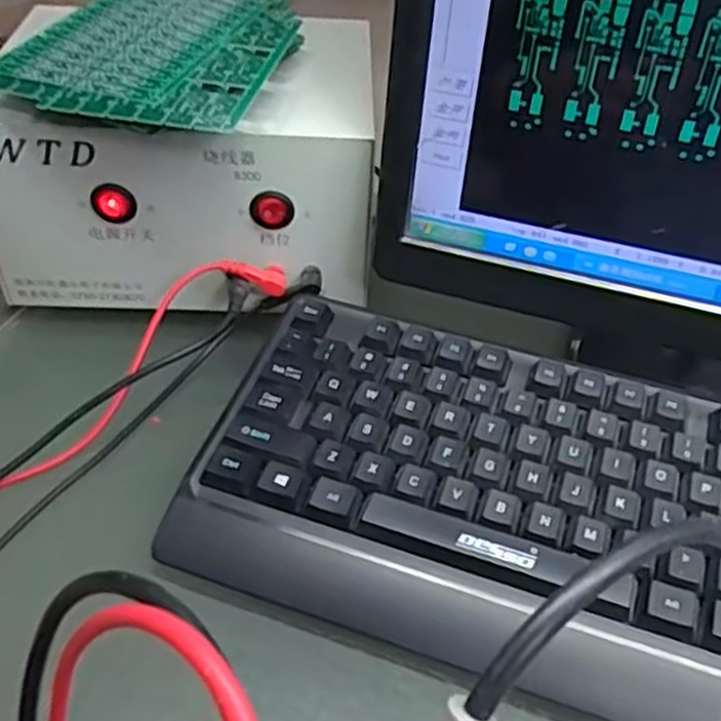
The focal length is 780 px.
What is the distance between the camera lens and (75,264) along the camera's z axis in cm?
43.0

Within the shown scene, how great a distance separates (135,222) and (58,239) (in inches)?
1.86

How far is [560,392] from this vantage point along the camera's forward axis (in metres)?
0.370

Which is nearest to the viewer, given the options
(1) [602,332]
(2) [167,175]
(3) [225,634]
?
(3) [225,634]

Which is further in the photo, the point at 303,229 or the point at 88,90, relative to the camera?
the point at 303,229

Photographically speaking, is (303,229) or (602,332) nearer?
(303,229)

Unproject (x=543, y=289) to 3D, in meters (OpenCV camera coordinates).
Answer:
(0.097, -0.037, 0.414)

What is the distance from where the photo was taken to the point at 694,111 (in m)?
0.315

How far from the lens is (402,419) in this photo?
0.359m

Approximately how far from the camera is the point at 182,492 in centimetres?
34.2

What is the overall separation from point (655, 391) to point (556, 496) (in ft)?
0.266

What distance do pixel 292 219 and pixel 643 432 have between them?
202mm

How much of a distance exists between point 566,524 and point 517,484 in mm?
27

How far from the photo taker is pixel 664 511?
1.066ft

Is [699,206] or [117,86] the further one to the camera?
[699,206]

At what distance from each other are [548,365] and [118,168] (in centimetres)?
23.0

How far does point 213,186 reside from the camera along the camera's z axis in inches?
15.49

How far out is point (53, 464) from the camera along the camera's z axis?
1.222 ft

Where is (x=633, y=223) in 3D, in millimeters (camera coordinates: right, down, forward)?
(221, -111, 634)

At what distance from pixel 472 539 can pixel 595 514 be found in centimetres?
5.5

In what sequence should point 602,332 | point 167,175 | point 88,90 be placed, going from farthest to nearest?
point 602,332 > point 167,175 > point 88,90

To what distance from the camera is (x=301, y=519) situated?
0.329 metres

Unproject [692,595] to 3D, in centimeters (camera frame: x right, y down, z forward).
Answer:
(13.0, 9.2, 30.2)
